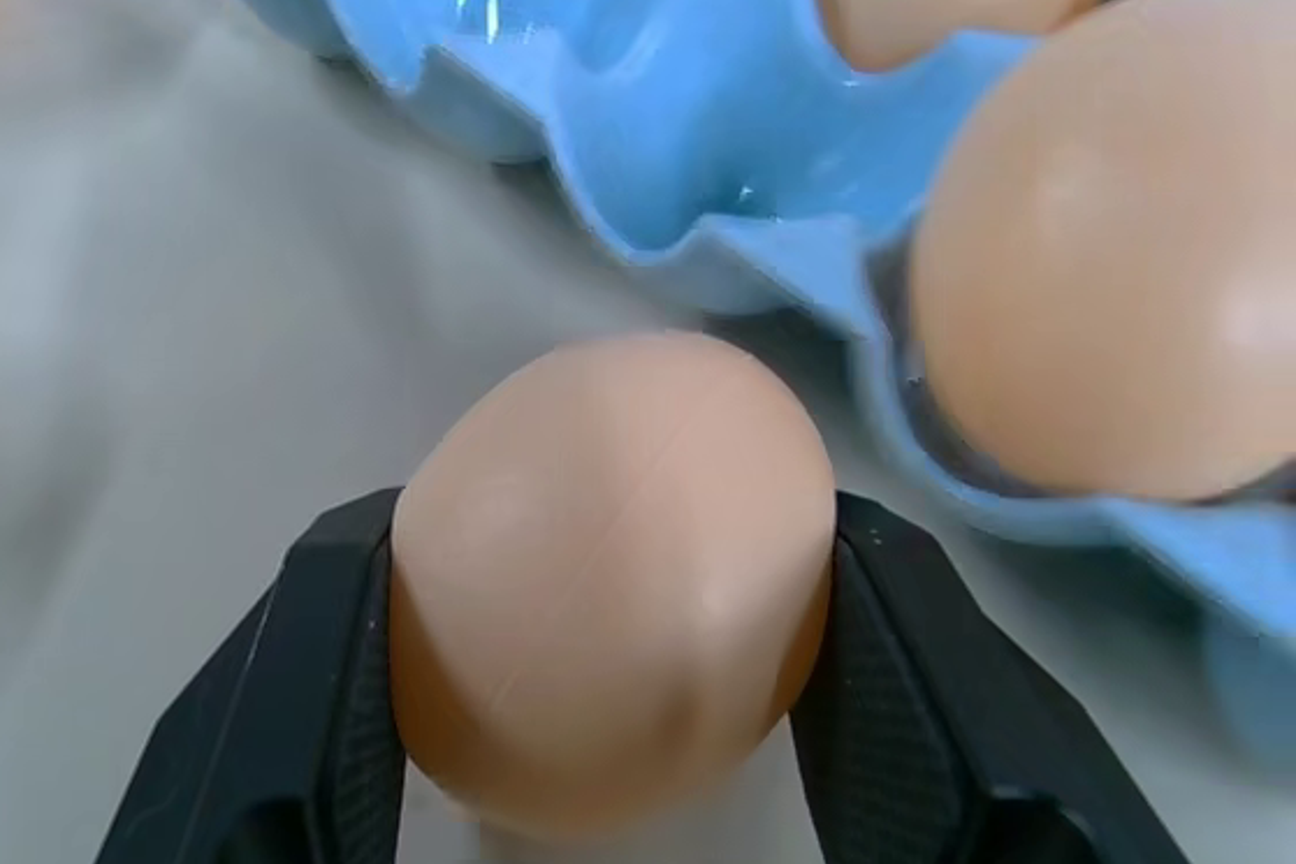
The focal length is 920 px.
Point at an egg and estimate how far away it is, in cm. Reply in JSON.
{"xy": [613, 538], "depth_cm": 7.1}
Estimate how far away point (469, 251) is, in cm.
14.8
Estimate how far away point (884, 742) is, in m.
0.067
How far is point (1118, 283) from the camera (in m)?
0.079
